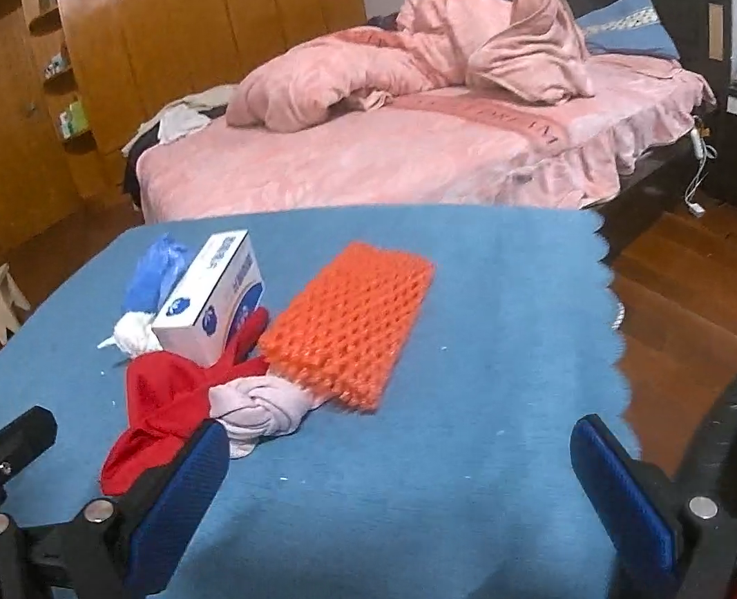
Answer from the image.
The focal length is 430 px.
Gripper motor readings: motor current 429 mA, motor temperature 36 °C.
How far away does the point at (53, 176) sit from the point where this was shot? Roughly is fine. Write numbers in words. Two hundred fifty-seven centimetres.
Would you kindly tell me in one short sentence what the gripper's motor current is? The gripper's motor current is 429 mA.
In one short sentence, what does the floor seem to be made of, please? The floor seems to be made of wood.
What's the z-distance of the point at (306, 124) from the camera? Roughly is fine. Write numbers in words. Ninety-four centimetres.
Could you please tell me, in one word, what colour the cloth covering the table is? Blue
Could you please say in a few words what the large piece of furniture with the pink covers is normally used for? Sleeping and resting
